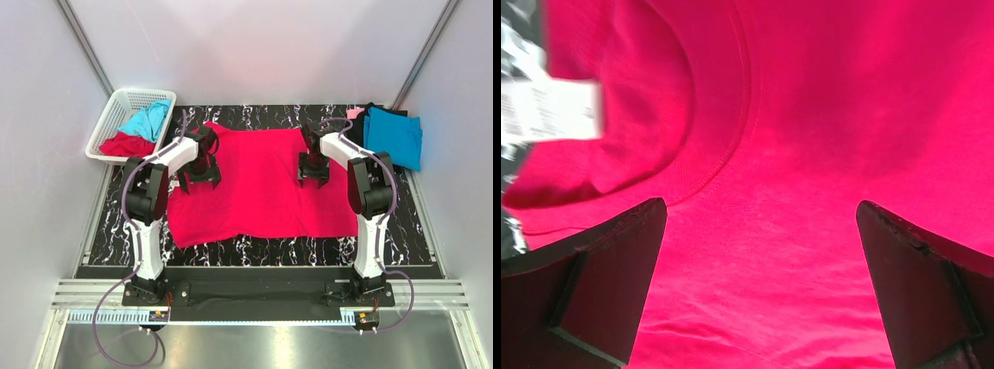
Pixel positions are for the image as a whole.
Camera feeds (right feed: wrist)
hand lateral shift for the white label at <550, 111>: left by 9.3 cm
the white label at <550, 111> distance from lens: 14.7 cm
